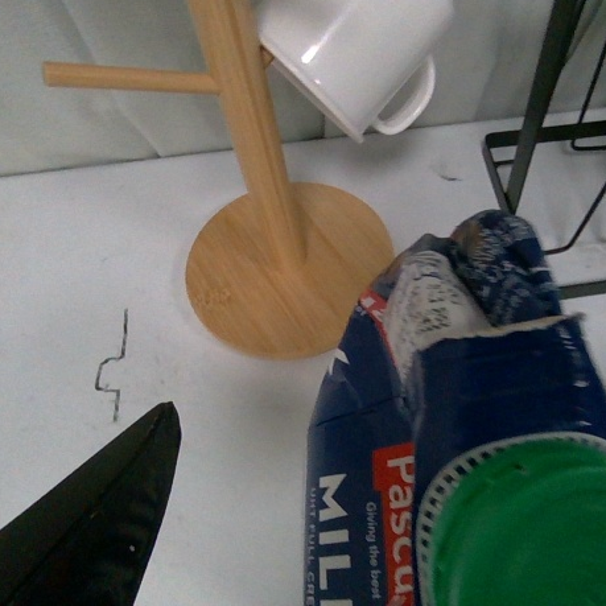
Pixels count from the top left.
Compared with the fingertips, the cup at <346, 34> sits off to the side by 5 millimeters left.
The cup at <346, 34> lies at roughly 200 millimeters from the camera.
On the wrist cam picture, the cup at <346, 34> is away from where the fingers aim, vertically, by 56 millimeters up.
